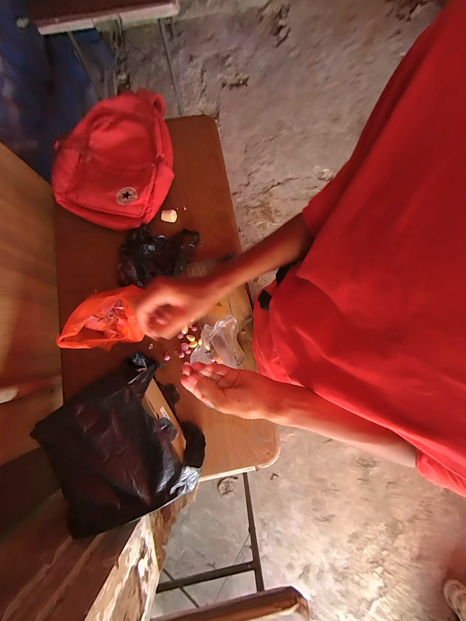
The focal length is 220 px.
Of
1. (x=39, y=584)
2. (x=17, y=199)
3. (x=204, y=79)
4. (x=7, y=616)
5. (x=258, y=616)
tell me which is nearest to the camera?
(x=7, y=616)

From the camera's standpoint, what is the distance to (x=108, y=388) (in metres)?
0.56

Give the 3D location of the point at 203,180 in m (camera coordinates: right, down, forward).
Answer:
(-0.104, -0.466, 0.784)

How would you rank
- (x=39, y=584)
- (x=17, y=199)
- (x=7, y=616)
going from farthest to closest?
(x=17, y=199)
(x=39, y=584)
(x=7, y=616)

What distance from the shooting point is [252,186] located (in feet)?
5.41

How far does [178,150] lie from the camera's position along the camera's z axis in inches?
30.78

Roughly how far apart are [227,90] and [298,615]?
2879 mm

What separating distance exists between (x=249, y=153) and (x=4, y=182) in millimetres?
1487

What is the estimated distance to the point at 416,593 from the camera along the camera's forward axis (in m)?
1.16

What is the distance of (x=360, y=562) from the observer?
1193 mm

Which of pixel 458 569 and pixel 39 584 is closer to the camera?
pixel 39 584

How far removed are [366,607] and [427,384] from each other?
1882 mm

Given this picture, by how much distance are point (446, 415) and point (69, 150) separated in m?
1.04

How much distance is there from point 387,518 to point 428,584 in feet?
1.18

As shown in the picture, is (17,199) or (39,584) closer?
(39,584)

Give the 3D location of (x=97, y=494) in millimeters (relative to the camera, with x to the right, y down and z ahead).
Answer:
(-311, 422, 500)

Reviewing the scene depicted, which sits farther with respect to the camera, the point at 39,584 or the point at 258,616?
the point at 258,616

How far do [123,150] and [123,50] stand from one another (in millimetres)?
1975

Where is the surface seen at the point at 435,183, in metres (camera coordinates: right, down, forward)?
(0.142, -0.089, 0.153)

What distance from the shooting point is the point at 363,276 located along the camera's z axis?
215 millimetres

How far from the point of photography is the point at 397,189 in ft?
0.58

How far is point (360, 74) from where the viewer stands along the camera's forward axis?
1834 mm

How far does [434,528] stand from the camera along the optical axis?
1228mm
